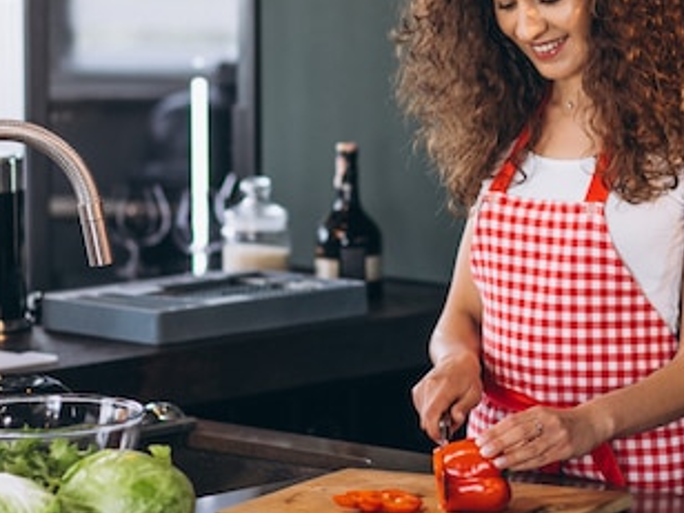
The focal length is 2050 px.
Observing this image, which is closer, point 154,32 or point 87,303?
point 87,303

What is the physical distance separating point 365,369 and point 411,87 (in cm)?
78

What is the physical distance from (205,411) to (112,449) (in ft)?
4.31

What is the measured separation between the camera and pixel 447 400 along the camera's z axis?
2500 millimetres

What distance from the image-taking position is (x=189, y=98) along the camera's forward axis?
559 centimetres

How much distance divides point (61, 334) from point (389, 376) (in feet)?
2.02

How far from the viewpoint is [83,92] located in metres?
5.44

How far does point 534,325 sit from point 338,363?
881mm

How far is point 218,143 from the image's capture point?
218 inches

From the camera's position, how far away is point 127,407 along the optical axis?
2190mm

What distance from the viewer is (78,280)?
5318mm

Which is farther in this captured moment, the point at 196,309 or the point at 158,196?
the point at 158,196

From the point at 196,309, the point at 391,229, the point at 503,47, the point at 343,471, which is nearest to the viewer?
the point at 343,471

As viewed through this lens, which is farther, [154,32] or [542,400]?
[154,32]

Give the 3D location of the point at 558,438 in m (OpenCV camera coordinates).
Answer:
(0.24, 0.20, 2.27)

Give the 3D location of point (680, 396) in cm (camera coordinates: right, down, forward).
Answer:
(41, 17, 249)

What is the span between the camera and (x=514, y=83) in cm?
278

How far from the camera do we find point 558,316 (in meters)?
2.66

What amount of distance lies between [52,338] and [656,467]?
3.76 ft

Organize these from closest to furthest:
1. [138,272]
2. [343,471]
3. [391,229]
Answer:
[343,471]
[391,229]
[138,272]

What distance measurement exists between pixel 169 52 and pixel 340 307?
7.14 ft

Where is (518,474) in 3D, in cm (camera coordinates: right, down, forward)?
(20, 25, 235)

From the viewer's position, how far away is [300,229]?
14.0ft
